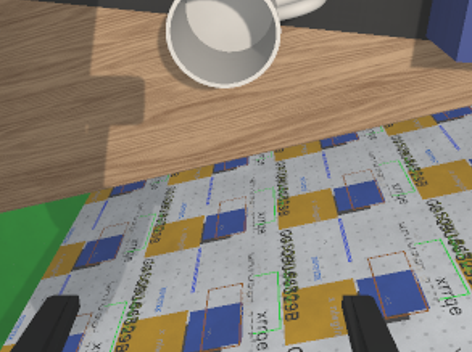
I need the distance between the fingertips and the mug located at (232, 23). Use mm. Roughly is fine. 309mm
Which horizontal and vertical shift centers the end effector on the point at (345, 349)? Use mm. Roughly is fine. right by 107mm and down by 306mm
From this vantage point, how far off is the point at (24, 60)? Use mm. Roughly is fine. 449mm
What advance is still needed to bring the fingertips level with the point at (345, 349)? Use mm. Roughly is fine. 265mm
What side-to-side motion aligns the claw with the point at (24, 60)? Use mm. Roughly is fine. left by 183mm
